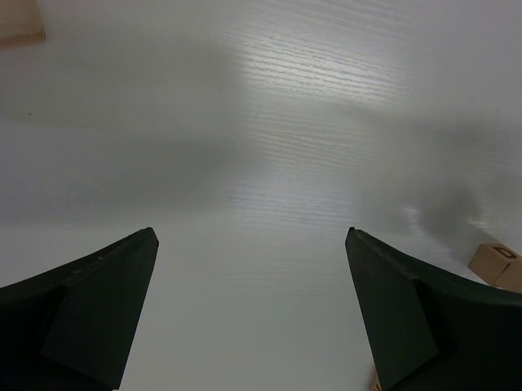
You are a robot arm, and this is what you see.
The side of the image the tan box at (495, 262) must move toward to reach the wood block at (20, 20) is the left.
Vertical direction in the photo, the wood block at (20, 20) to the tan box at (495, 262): down.
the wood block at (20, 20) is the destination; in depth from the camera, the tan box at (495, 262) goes closer
